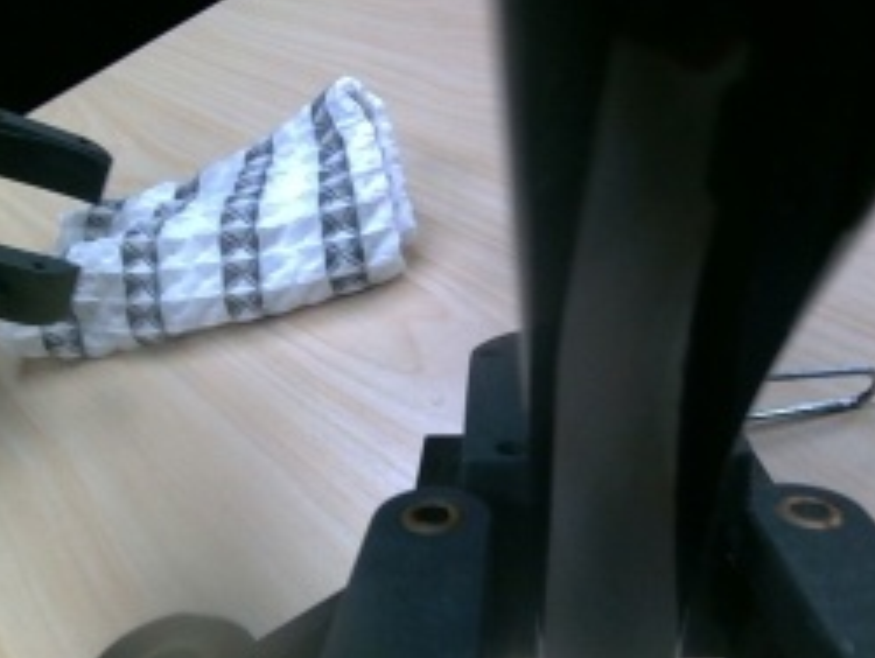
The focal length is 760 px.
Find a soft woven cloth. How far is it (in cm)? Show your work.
Position in the image: (232, 246)
Edges: (13, 352), (396, 164)
Apparent span = sqrt((396 - 13)^2 + (352 - 164)^2) = 427 px
Physical span ≈ 15.1 cm
Depth = focal length * physical span / apparent span = 760 * 15.1 / 427 = 26.9 cm
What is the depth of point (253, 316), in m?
0.259
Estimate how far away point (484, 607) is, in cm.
6.0
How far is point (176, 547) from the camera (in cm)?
20.8
